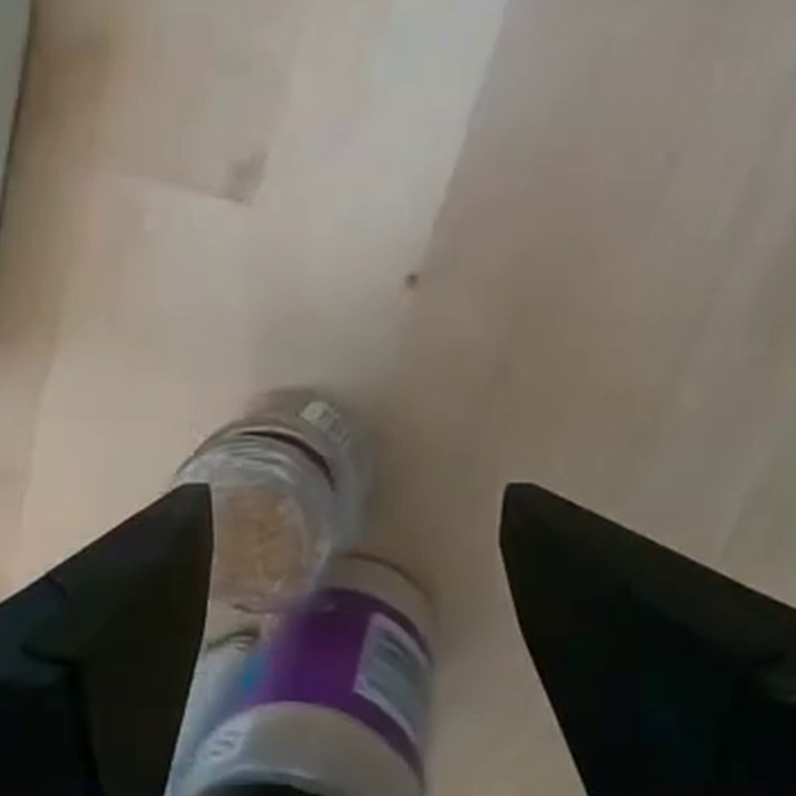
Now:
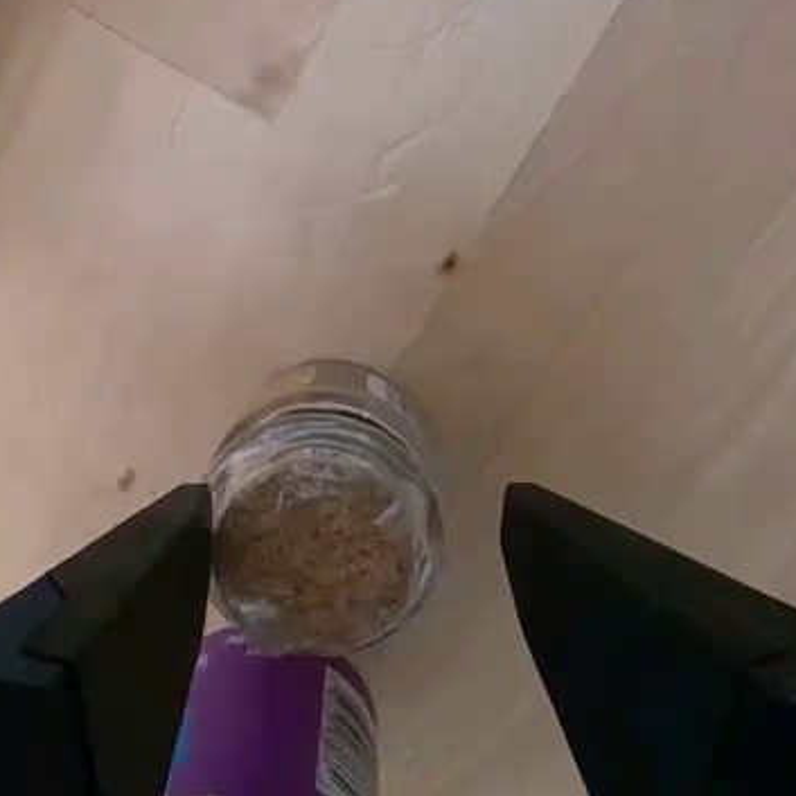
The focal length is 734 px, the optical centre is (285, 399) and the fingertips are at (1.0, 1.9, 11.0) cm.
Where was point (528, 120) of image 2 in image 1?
[443, 157]
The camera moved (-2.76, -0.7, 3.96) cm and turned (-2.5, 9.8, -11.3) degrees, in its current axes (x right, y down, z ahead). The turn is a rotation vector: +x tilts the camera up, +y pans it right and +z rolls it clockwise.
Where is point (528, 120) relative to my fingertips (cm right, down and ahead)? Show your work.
In image 1: (443, 157)
Lens distortion: small
Without the rotation = (443, 157) rotated by (2.5, -9.8, 11.3) degrees = (364, 151)
Shift in x = 364 − 528 = -164 px
Pixels from centre = 364 − 285 = 79 px
Depth = (focal length × move right − pixels from centre × move ahead) / shift = (734 × (-2.76) − 79 × 3.96) / (-164) = (-2025.84 − 312.84) / (-164) = -2338.68 / (-164) = 14.3 cm
Right of the camera = (x − centre x) × depth / focal length = (528 − 285) × 14.3 / 734 = 4.7 cm
Down from the camera = (y − centre y) × depth / focal length = (120 − 399) × 14.3 / 734 = -5.4 cm
Offset = (right, down, depth) − fingertips = (4.7, -5.4, 14.3) − (1.0, 1.9, 11.0) = (3.7, -7.3, 3.3) cm
Would the fingertips close on that exact spot? no
